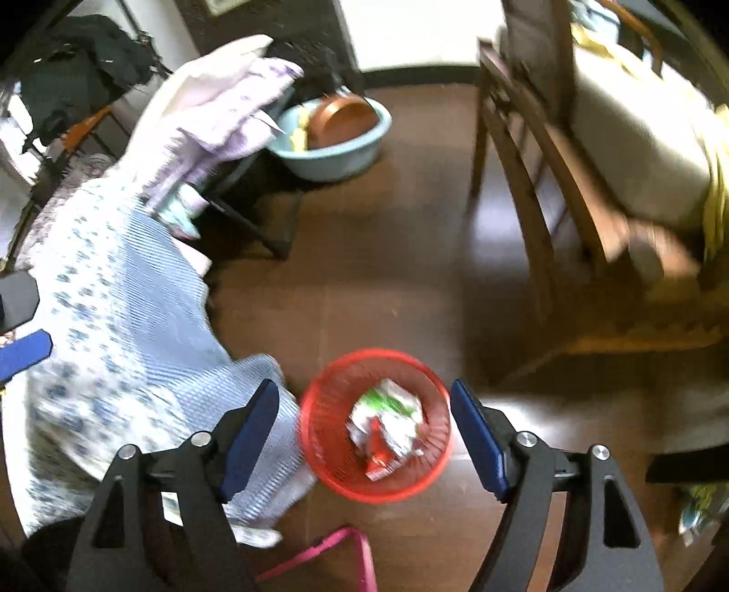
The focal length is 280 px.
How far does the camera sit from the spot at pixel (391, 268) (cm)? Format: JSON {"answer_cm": 63.5}
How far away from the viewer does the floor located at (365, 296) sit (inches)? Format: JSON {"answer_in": 24.4}
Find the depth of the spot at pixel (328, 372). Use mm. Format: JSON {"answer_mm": 376}
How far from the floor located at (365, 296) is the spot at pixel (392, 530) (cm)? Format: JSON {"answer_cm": 49.5}
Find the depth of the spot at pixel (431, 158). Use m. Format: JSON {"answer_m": 0.773}
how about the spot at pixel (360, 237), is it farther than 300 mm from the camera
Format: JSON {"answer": true}
